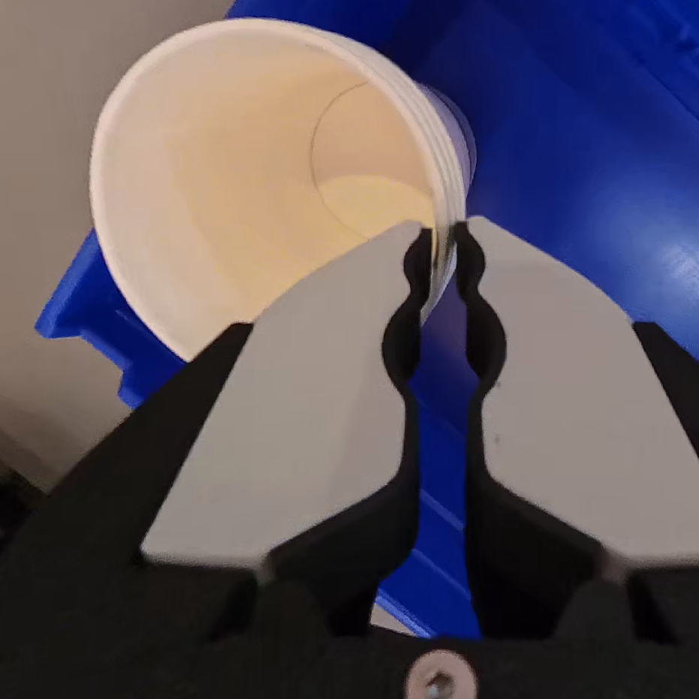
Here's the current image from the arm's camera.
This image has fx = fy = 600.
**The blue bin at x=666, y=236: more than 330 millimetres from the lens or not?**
No

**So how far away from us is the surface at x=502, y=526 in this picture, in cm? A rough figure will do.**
7 centimetres

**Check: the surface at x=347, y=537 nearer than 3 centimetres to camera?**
No

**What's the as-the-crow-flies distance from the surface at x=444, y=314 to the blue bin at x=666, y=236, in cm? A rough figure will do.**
11 centimetres

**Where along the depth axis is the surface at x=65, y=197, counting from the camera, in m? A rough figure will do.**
0.32 metres

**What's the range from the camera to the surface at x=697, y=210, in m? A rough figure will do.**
0.23 metres

